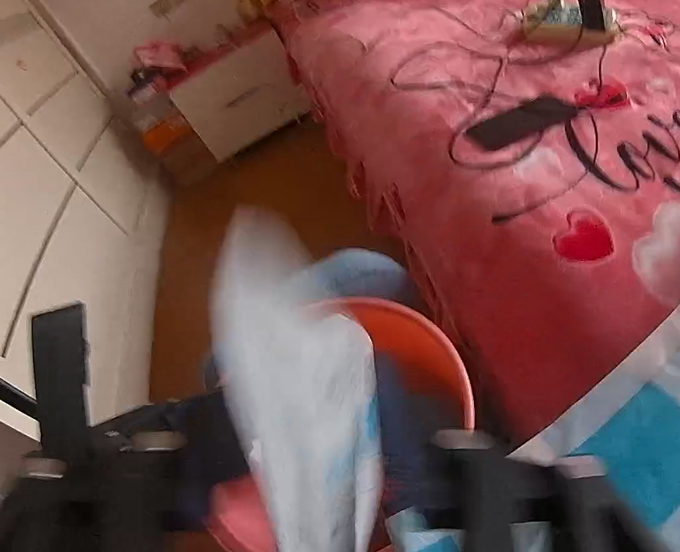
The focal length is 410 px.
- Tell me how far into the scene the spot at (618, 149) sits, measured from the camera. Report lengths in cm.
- ~33.9 centimeters
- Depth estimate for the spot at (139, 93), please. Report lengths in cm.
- ~148.0 centimeters
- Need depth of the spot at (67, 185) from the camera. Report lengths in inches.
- ~45.2 inches
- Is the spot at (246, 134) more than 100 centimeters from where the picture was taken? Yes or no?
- Yes
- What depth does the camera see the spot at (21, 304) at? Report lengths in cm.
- ~78.2 centimeters
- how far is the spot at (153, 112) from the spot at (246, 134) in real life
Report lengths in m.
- ~0.431 meters
